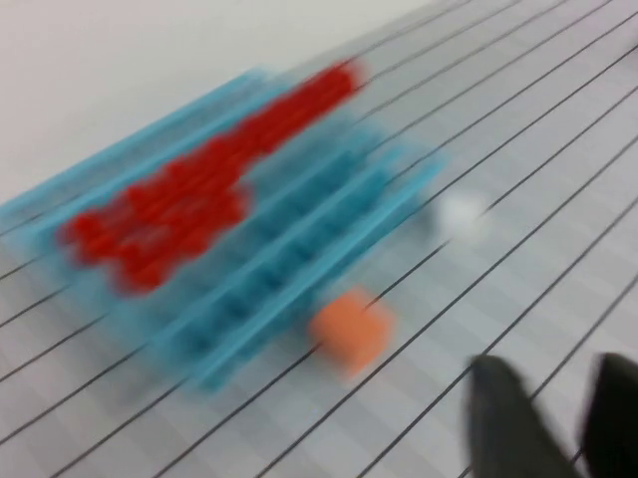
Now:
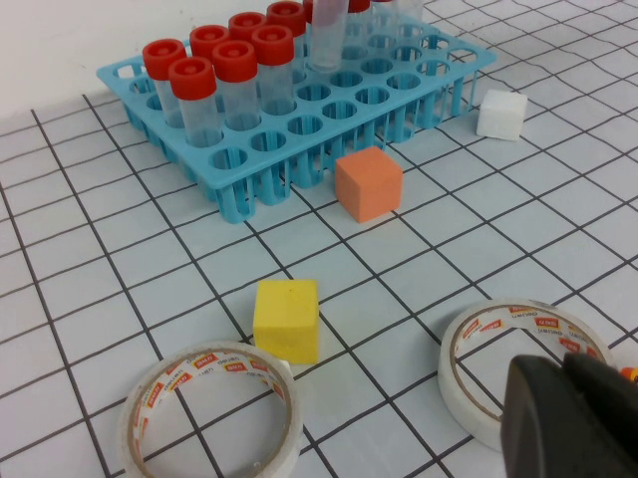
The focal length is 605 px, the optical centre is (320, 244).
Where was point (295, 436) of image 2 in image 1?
out of view
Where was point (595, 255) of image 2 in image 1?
hidden
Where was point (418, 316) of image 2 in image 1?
out of view
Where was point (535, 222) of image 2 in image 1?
[522, 355]
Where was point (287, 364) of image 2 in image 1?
out of view
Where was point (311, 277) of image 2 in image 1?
[309, 474]
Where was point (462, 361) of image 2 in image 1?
out of view
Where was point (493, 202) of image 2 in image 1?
[475, 333]
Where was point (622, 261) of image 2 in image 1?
hidden
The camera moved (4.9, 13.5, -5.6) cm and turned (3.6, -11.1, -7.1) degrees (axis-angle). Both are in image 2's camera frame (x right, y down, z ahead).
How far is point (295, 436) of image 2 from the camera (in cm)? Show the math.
Match in image 1: out of view, so can't triangulate
Estimated depth ≈ 29.5 cm
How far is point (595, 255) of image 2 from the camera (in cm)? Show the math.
Match in image 1: hidden, so can't triangulate
Estimated depth ≈ 40.0 cm
